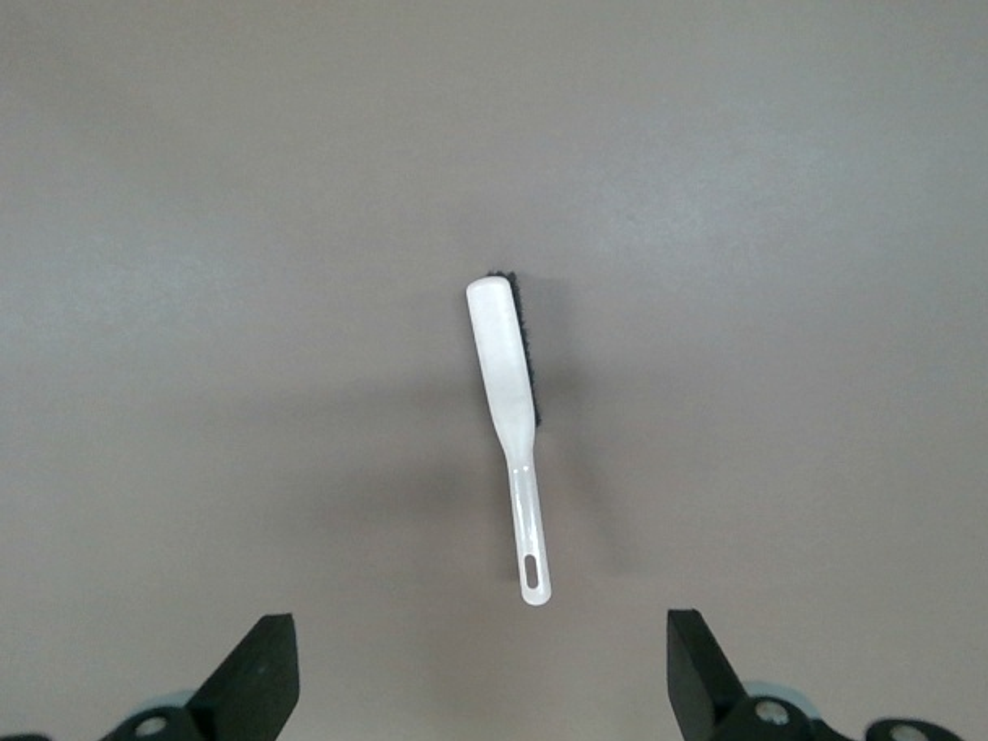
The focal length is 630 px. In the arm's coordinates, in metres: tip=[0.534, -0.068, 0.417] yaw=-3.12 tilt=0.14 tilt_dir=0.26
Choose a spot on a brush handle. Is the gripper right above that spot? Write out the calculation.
Brush handle: at (537, 589)
Where the gripper would land: (569, 390)
Gap right in the image ≈ -0.021 m
Gap up in the image ≈ -0.156 m
Image right, in the arm's axes = (cos(yaw), sin(yaw)) = (cos(-3.12), sin(-3.12)) = (-1.000, -0.022)
Image up, in the arm's axes = (-sin(yaw), cos(yaw)) = (0.022, -1.000)
Move = gap right · image right + gap up · image up = -0.021 · (-1.000, -0.022) + (-0.156) · (0.022, -1.000) = (0.018, 0.156) m
Target = tip + move = (0.534, -0.068) + (0.018, 0.156) = (0.552, 0.088) m
Length of the move = √(0.018² + 0.156²) = 0.157 m
Lined up (within 0.02 m)? 0.157 ≥ 0.02, so no
